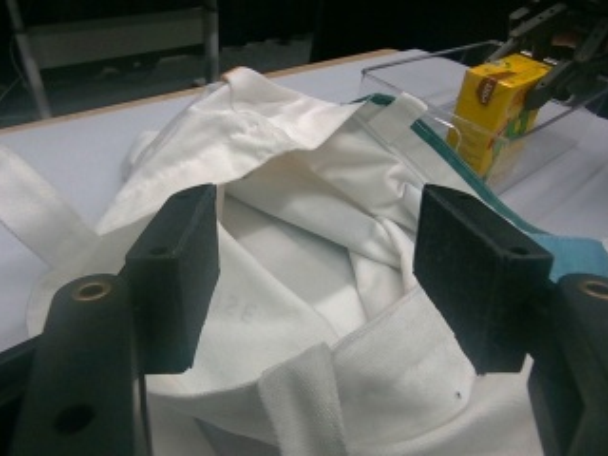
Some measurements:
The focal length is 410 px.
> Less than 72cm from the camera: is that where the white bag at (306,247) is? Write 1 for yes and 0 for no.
1
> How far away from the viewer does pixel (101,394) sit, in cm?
5.2
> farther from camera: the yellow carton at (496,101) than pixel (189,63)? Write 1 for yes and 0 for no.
0
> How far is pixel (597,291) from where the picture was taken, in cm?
7.1
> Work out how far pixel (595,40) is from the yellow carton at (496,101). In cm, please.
9.4
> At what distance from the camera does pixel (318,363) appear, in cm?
12.3
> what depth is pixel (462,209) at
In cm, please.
9.3
